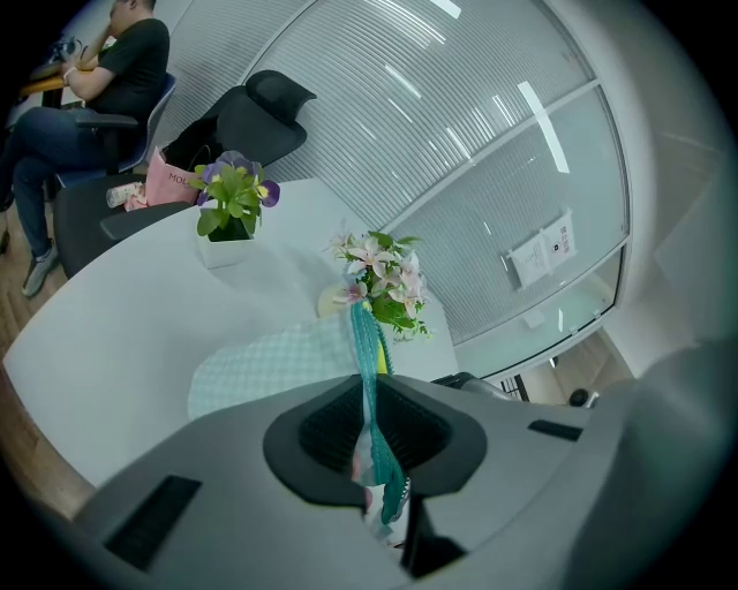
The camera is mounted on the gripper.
camera to the surface at (x=355, y=271) longer than camera to the surface at (x=292, y=236)? (Y/N) N
So is the surface at (x=376, y=267) further from the camera than 60 centimetres, would you say? (Y/N) N
please estimate depth for the surface at (x=296, y=252)
A rough figure will do. Spell it out. Thirty-six centimetres
depth from camera for the surface at (x=384, y=198)
A rough figure will do. Spell it out. Seventy-four centimetres
What is the true 3D distance from the surface at (x=355, y=271) to the surface at (x=502, y=193)? A rough figure will do. Spell it out. Eighty-eight centimetres
Where along the depth axis is the surface at (x=502, y=193), counting from the camera? A rough figure will do. Spell it out. Sixty-four centimetres
